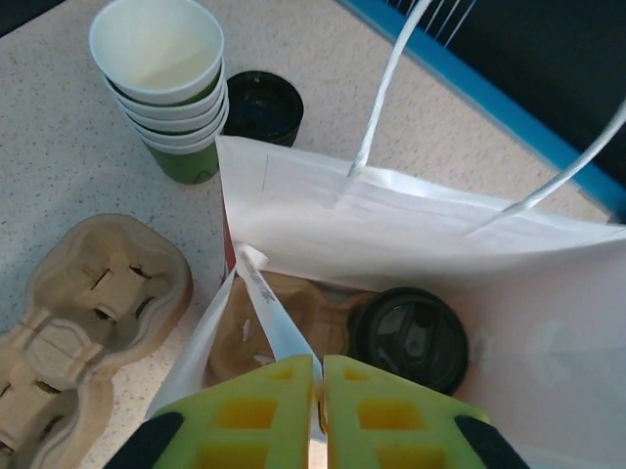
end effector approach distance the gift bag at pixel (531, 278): 13.8 cm
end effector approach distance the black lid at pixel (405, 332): 15.8 cm
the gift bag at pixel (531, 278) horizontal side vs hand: right
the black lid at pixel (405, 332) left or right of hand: right
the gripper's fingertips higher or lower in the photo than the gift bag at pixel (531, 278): lower
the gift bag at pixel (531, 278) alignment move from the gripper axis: 13.6 cm right, 6.3 cm down
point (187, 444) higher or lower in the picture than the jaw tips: lower
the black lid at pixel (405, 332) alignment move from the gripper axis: 6.6 cm right, 12.6 cm down
